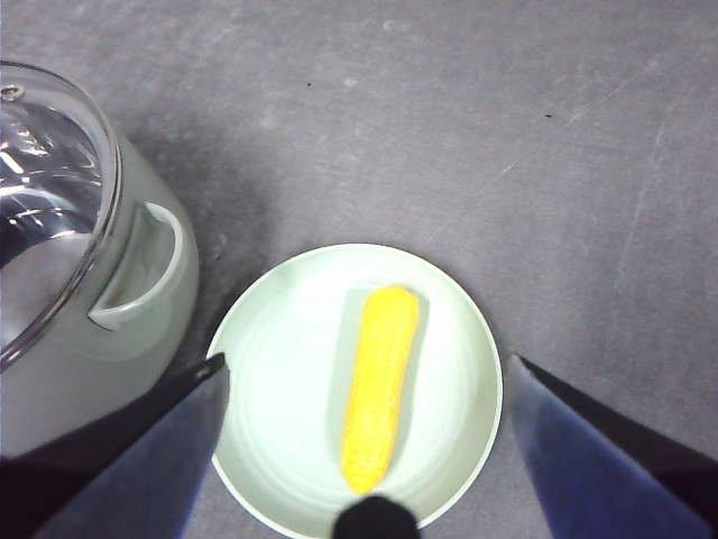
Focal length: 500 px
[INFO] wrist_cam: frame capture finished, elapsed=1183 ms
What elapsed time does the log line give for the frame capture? 1183 ms
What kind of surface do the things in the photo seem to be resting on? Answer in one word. Tabletop
What's the 3D distance the corn located at 380,387 to the plate located at 282,372? The estimated distance from the plate located at 282,372 to the corn located at 380,387 is 83 millimeters.
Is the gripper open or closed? The gripper is open.
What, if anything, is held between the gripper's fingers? Nothing is being held
